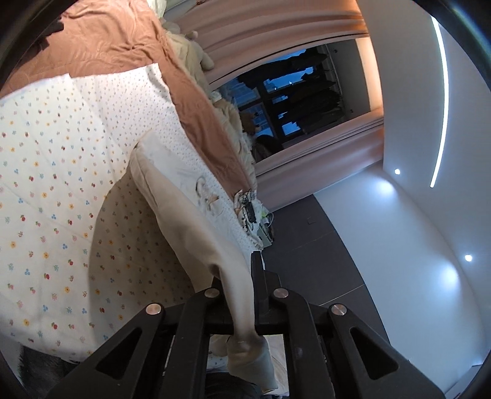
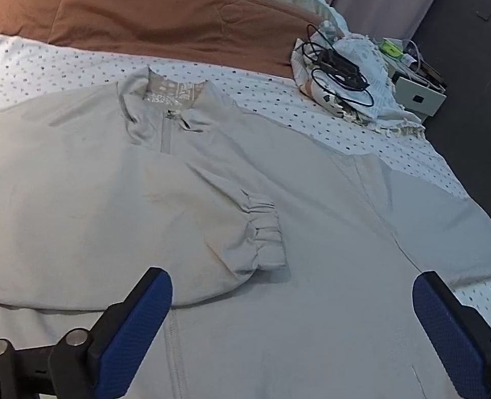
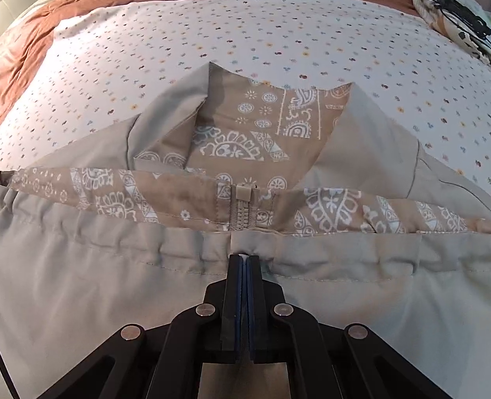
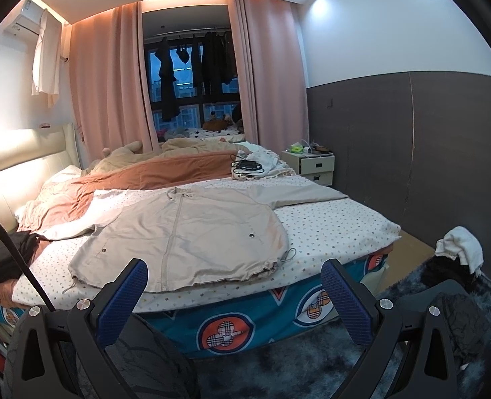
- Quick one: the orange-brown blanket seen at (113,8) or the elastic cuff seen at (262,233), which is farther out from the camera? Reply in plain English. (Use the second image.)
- Of the elastic cuff seen at (262,233) and the orange-brown blanket seen at (113,8), the one with the larger depth is the orange-brown blanket.
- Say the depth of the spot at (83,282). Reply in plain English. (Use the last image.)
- The spot at (83,282) is at a depth of 1.1 ft.
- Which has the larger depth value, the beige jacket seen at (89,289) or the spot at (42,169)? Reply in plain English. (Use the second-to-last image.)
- Of the beige jacket seen at (89,289) and the spot at (42,169), the one with the larger depth is the spot at (42,169).
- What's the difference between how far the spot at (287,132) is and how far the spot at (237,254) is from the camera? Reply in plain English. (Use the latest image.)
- The spot at (287,132) is more remote from the camera than the spot at (237,254) by 5.3 ft.
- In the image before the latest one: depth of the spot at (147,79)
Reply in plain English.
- In camera coordinates, the spot at (147,79) has a depth of 0.7 ft.
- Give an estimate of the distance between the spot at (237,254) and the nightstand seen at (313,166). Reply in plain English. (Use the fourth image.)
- The direct distance between the spot at (237,254) and the nightstand seen at (313,166) works out to 5.0 ft.
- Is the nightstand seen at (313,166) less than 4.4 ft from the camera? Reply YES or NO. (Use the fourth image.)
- NO
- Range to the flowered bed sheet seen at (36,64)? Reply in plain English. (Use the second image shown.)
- Measured from the camera, the flowered bed sheet seen at (36,64) is 1.5 ft away.
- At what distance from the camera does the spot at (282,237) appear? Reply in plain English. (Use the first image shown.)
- The distance between the camera and the spot at (282,237) comes out to 6.9 ft.
